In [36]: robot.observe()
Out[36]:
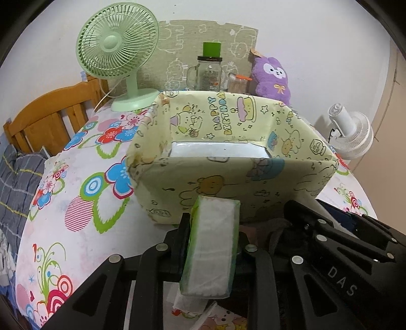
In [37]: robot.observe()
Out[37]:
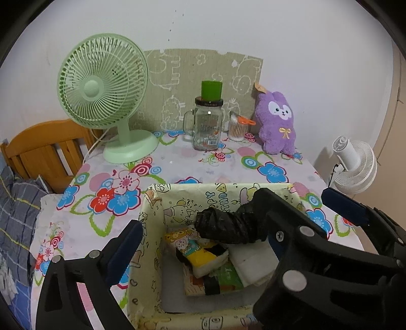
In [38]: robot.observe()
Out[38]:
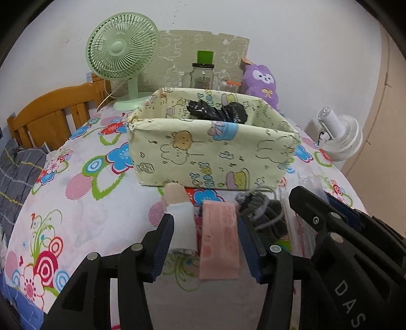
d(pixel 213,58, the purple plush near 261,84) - 22 centimeters.
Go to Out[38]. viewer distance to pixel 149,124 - 13 centimeters.
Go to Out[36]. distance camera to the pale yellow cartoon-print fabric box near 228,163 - 10 centimeters.
